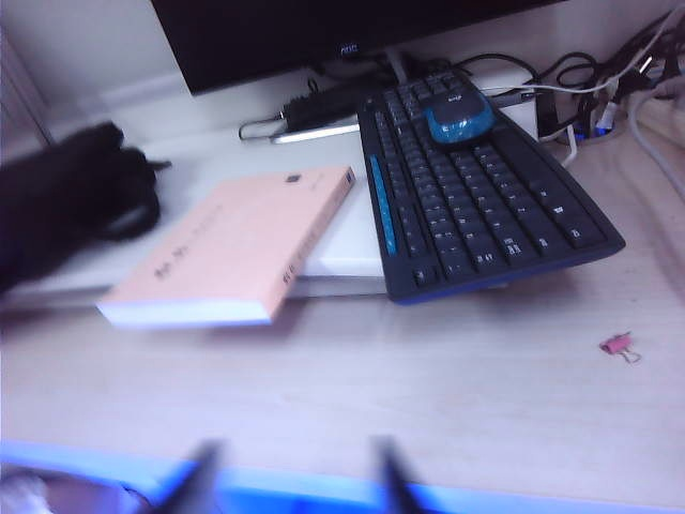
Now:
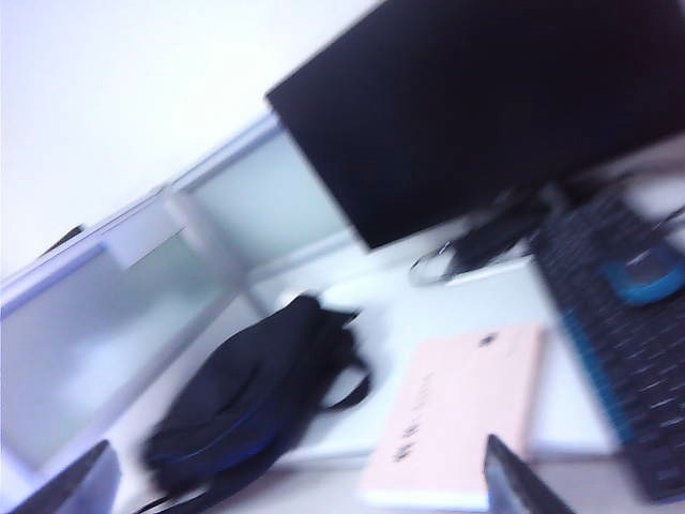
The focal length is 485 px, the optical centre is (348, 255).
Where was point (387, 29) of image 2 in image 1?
out of view
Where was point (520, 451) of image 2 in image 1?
[295, 267]
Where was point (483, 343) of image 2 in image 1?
[287, 181]
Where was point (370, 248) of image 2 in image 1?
[194, 89]
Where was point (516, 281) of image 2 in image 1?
[345, 141]
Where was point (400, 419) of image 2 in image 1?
[175, 242]
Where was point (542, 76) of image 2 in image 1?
out of view
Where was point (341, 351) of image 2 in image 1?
[132, 183]
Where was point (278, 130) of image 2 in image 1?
out of view
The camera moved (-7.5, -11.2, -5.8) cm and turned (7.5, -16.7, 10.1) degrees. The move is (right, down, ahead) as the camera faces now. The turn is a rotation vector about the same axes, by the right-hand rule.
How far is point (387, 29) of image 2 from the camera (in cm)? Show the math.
Same point in image 1: out of view, so can't triangulate
Estimated depth ≈ 63.7 cm
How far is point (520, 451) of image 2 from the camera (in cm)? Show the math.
Same point in image 1: (295, 267)
Lens distortion: small
Corrected for the turn = (295, 267) rotated by (-7.5, 16.7, -10.1) degrees = (446, 328)
Disparity in y = 328 - 451 = -123 px
Pixels from centre = 328 - 255 = 73 px
Depth = (focal length · move down - pixels from centre · move ahead) / disparity = (485 · (-11.2) - 73 · (-5.8)) / (-123) = (-5432 - (-423.4)) / (-123) = -5008.6 / (-123) = 40.7 cm
